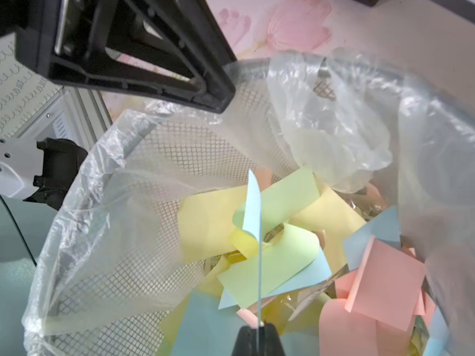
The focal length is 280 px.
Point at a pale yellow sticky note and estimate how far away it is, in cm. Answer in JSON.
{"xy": [206, 228], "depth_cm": 22.5}
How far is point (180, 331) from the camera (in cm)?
19.4
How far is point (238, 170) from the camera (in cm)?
21.9
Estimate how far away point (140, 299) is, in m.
0.20
